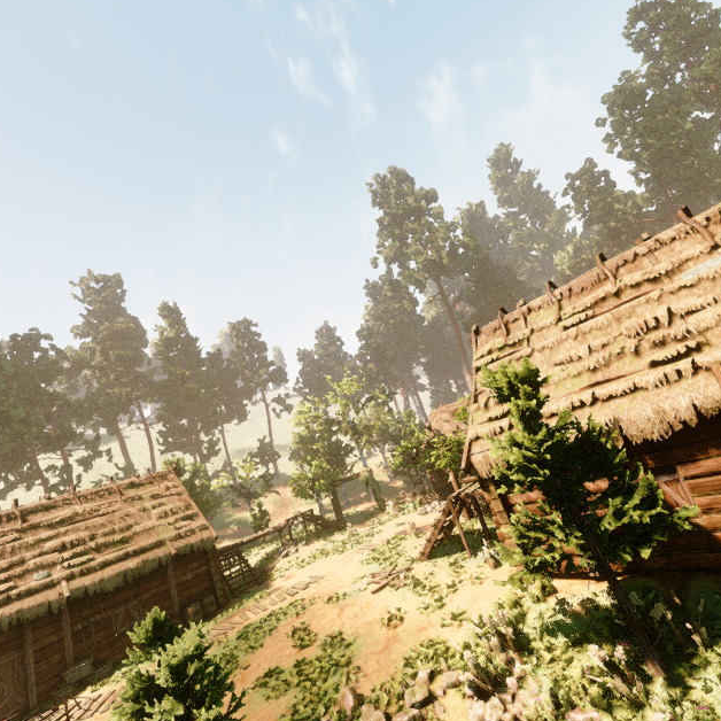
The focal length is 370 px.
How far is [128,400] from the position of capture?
50802 mm

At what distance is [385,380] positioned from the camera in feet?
219

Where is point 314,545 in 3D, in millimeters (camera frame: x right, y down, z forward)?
(-3048, 12195, 24195)

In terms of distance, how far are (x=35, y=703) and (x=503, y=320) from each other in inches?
886

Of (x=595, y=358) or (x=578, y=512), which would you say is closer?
(x=578, y=512)

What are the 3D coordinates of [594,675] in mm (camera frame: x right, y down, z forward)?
(4495, 6055, 7063)

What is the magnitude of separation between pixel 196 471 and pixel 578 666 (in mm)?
42665

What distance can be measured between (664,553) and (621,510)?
317cm

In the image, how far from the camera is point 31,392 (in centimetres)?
4321

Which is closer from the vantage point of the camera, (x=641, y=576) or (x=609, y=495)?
(x=609, y=495)

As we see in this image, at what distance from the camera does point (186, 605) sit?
17401mm

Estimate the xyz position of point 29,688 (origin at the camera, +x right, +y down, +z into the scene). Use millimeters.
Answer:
(-12241, 12115, 13599)

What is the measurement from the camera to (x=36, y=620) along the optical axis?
14.4 metres

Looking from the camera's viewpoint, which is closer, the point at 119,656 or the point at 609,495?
the point at 609,495

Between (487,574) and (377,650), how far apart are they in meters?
4.01

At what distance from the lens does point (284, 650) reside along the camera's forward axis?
11.8m

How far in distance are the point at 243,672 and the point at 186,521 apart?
10.0 m

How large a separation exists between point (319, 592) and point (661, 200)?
7621 cm

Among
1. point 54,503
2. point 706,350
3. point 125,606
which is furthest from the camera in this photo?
point 54,503

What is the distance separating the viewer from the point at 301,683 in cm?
973

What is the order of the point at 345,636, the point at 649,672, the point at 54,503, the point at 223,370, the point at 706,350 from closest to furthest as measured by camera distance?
the point at 649,672
the point at 706,350
the point at 345,636
the point at 54,503
the point at 223,370

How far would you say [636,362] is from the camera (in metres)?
9.14

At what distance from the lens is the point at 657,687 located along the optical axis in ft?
20.3
